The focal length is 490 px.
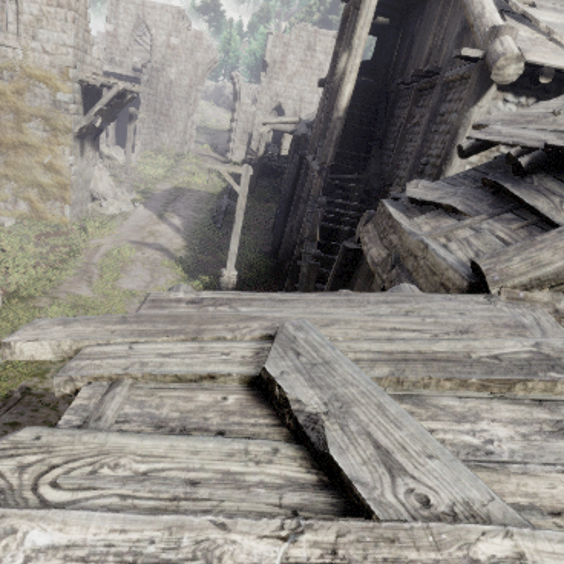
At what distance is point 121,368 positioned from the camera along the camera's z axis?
2538 mm

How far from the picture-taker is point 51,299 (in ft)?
49.1

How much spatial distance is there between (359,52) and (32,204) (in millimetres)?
15458

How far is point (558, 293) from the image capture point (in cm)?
414

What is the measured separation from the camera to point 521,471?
1926mm

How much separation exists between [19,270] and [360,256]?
1438cm

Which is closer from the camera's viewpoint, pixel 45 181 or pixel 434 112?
pixel 434 112

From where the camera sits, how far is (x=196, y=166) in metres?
41.3

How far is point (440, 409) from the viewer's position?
7.63ft

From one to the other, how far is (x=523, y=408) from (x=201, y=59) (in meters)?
46.4

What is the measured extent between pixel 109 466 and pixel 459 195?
6.11 m

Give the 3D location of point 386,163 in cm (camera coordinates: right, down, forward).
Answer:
(338, -376, 1755)

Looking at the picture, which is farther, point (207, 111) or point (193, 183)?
point (207, 111)

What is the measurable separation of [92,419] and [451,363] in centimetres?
182

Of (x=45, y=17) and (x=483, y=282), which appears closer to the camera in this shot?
(x=483, y=282)

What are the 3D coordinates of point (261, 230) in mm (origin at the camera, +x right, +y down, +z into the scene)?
(-1294, -2694, 28516)

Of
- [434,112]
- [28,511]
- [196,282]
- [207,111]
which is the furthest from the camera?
[207,111]

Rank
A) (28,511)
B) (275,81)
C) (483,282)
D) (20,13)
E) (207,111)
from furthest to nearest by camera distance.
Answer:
(207,111)
(275,81)
(20,13)
(483,282)
(28,511)

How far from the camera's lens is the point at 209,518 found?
56.7 inches

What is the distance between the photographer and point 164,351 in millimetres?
2768

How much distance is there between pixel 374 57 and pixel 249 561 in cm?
2324

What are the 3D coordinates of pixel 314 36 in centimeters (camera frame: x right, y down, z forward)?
(236, -1952, 4420)

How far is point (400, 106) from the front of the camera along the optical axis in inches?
691
